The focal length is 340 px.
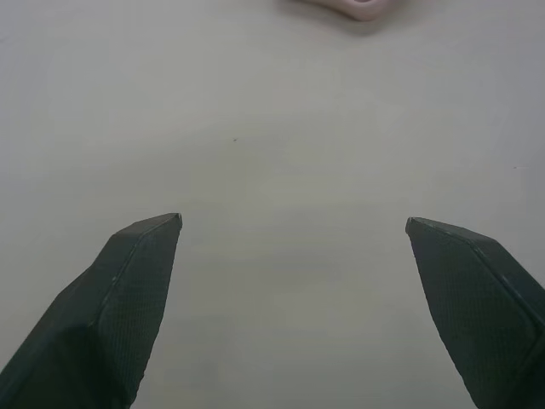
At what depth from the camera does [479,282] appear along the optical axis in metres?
0.068

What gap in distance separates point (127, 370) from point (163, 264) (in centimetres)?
2.6

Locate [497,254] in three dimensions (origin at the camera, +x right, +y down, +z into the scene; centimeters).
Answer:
(4.7, 1.0, 6.9)

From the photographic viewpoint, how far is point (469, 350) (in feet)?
0.230

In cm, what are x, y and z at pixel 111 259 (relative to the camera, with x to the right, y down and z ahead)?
(-3.2, 1.1, 6.6)

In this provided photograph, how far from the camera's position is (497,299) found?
63mm

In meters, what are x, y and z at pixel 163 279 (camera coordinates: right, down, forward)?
(-0.027, 0.019, 0.085)

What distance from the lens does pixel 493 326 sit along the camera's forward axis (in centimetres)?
6.4

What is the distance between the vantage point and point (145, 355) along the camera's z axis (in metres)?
0.072

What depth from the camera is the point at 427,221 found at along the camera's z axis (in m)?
0.093

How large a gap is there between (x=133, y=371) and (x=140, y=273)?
0.020m

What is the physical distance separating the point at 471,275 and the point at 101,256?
7.7 centimetres

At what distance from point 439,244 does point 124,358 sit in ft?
0.245

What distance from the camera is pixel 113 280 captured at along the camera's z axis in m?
0.061

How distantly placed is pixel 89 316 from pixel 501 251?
8.0 cm

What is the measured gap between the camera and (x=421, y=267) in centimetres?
9.3

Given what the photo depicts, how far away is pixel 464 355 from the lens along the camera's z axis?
2.82 inches
